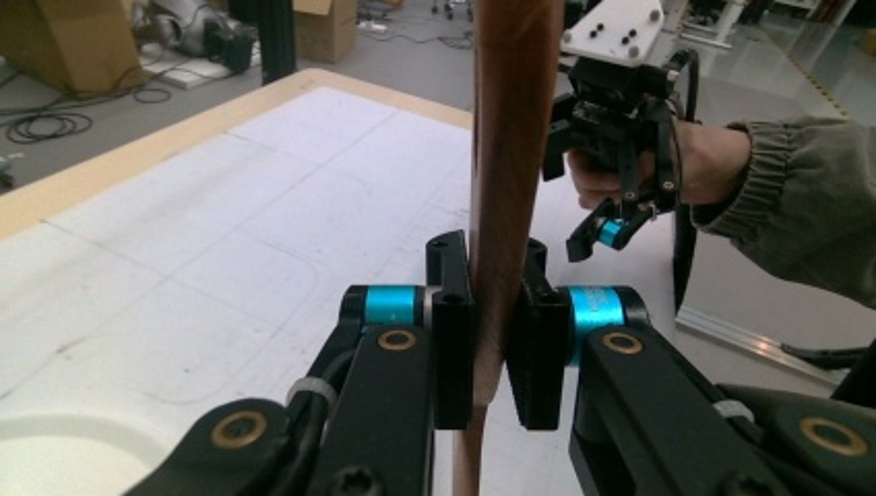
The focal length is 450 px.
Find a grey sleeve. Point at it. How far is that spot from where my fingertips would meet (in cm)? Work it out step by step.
Where the fingertips would meet: pixel (476, 276), depth ≈ 11.4 cm
Grey sleeve: pixel (798, 218), depth ≈ 32.1 cm
Forward = object depth - fingertip depth = 32.1 - 11.4 = 20.7 cm
Right of the fingertips ≈ 25.0 cm
Down from the fingertips ≈ -2.9 cm
Distance = sqrt(forward^2 + right^2 + down^2) = sqrt(20.7^2 + 25.0^2 + (-2.9)^2) = 32.6 cm
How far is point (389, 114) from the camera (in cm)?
61.4
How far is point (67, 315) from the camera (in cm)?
29.7
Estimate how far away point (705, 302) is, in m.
1.419
